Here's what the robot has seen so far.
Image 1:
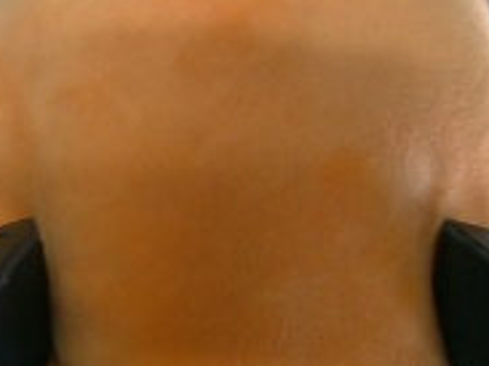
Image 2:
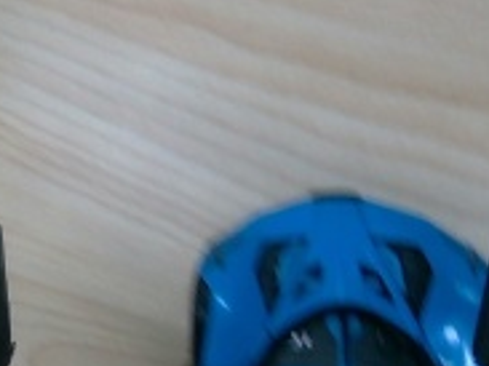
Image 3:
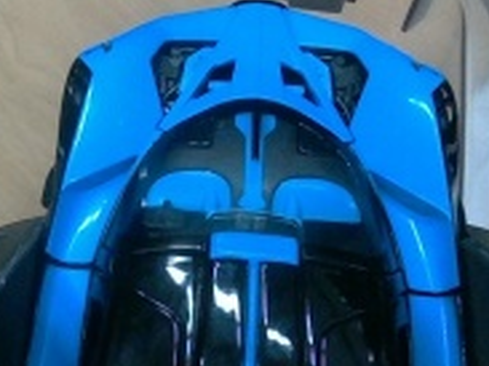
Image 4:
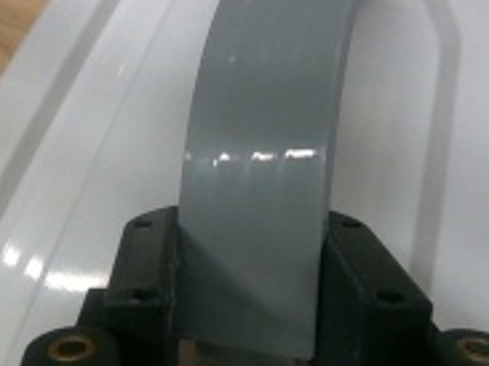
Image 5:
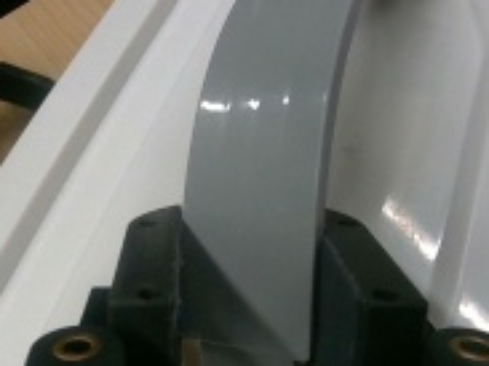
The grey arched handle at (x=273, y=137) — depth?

It's about 9.3 cm away.

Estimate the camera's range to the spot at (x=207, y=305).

The spot at (x=207, y=305) sits about 9.5 cm away.

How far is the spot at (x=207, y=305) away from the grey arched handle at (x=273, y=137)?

My estimate is 2.9 cm.

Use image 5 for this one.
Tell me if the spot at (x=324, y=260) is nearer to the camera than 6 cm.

no

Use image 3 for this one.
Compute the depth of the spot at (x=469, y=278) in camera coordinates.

The camera is 8.3 cm from the spot at (x=469, y=278).

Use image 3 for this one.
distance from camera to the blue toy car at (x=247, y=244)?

That's 7.6 cm.

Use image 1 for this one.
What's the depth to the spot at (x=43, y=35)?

It's roughly 10.4 cm from the lens.

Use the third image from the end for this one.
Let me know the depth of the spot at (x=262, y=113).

The camera is 8.7 cm from the spot at (x=262, y=113).

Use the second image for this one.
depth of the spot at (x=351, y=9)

Its depth is about 19.1 cm.

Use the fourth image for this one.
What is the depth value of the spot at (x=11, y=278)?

Maybe 14.2 cm.

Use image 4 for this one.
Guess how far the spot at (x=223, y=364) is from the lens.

The depth is 9.6 cm.

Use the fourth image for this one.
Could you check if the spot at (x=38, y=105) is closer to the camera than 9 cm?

no

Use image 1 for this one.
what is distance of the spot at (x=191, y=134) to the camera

9.6 cm.

